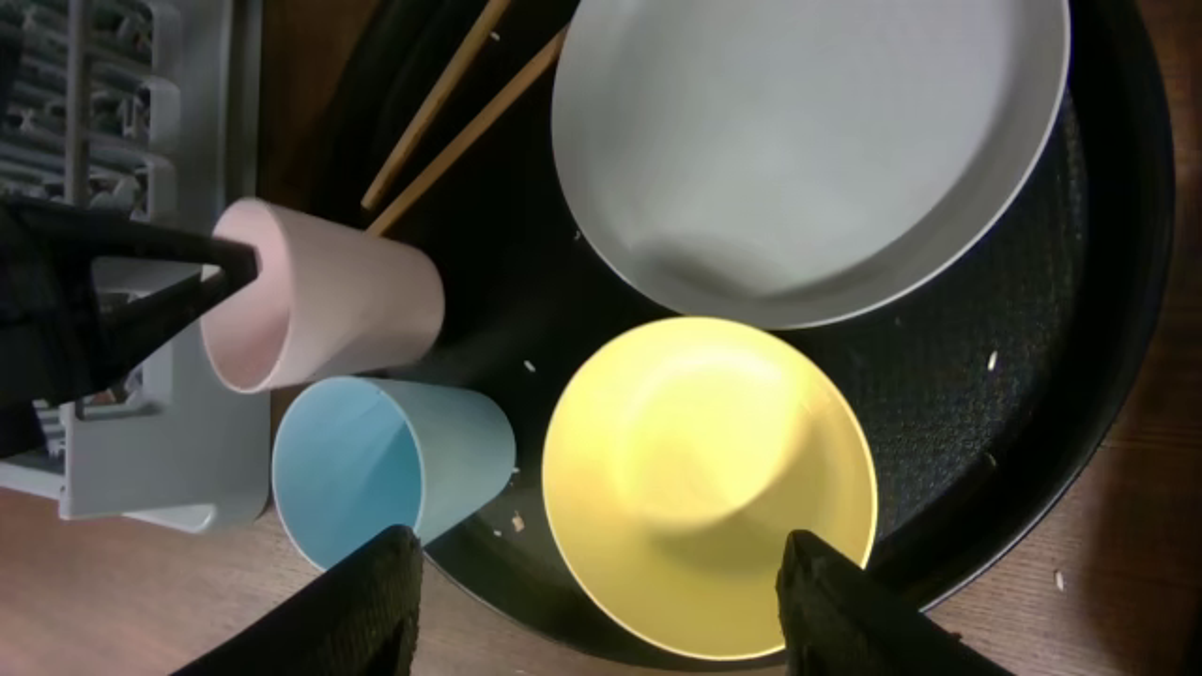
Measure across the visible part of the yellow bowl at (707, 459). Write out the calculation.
True span ~ 12.2 cm
Opposite edges: (592, 598), (817, 369)
Span in the image = sqrt((817 - 592)**2 + (598 - 369)**2) = 321 px
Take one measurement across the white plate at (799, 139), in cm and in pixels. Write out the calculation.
True span ~ 17.8 cm
Opposite edges: (556, 164), (1033, 164)
Span in the image = 1033 - 556 = 477 px
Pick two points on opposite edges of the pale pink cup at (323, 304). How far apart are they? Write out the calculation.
True span ~ 6.5 cm
Opposite edges: (313, 377), (336, 223)
Span in the image = sqrt((336 - 313)**2 + (377 - 223)**2) = 156 px
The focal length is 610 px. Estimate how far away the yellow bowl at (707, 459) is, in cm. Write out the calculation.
Distance from the camera = focal length * true span / span in the image = 610 * 12.2 / 321 = 23.2 cm
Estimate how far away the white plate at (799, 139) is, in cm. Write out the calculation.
Distance from the camera = focal length * true span / span in the image = 610 * 17.8 / 477 = 22.8 cm
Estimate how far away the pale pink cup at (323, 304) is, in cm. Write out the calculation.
Distance from the camera = focal length * true span / span in the image = 610 * 6.5 / 156 = 25.4 cm
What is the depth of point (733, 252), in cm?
25.6
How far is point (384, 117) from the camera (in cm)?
33.2
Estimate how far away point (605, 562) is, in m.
0.25
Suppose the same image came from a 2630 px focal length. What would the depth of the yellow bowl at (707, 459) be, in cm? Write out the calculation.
Distance from the camera = focal length * true span / span in the image = 2630 * 12.2 / 321 = 100.0 cm
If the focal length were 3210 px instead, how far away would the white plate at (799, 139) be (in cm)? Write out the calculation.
Distance from the camera = focal length * true span / span in the image = 3210 * 17.8 / 477 = 119.8 cm
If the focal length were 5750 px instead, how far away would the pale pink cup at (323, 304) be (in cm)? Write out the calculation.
Distance from the camera = focal length * true span / span in the image = 5750 * 6.5 / 156 = 239.6 cm
